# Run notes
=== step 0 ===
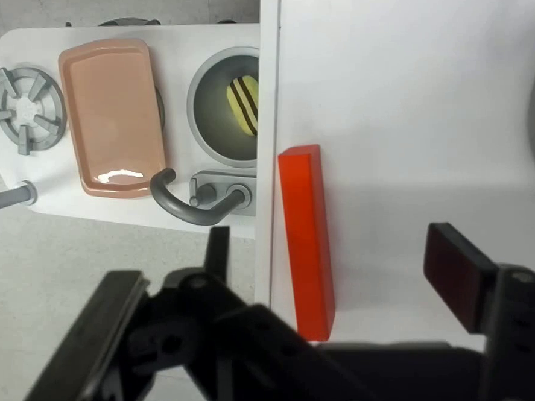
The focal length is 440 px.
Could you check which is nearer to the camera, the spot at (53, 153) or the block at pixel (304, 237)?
The block at pixel (304, 237).
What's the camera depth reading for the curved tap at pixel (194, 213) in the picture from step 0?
49.9 cm.
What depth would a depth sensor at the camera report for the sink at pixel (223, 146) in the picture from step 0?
64.6 cm.
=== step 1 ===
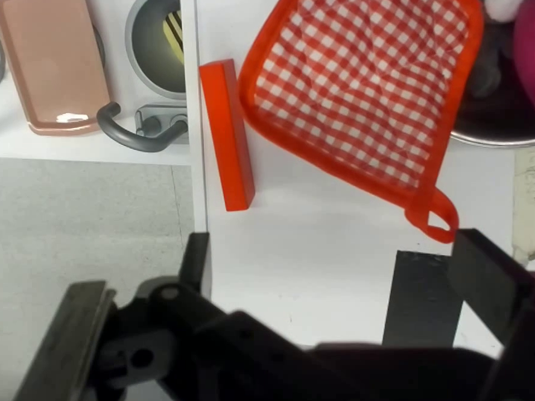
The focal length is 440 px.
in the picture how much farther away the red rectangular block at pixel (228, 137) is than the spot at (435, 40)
5.9 cm.
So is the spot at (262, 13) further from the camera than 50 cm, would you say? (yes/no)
No.
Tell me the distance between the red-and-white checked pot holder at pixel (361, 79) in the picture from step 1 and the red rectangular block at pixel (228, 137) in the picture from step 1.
8.8 cm.
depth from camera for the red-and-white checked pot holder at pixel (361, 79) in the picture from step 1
20.9 cm.
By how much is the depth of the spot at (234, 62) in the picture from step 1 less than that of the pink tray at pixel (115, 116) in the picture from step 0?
37.7 cm.
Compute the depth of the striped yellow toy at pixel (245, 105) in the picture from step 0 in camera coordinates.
63.9 cm.
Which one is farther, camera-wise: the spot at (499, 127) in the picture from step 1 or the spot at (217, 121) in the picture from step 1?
The spot at (217, 121) in the picture from step 1.
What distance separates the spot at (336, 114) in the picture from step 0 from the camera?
21.8 cm.
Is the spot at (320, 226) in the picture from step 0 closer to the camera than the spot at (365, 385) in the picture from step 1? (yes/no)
No.
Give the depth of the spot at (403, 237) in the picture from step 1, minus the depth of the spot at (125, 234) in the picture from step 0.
-98.2 cm.
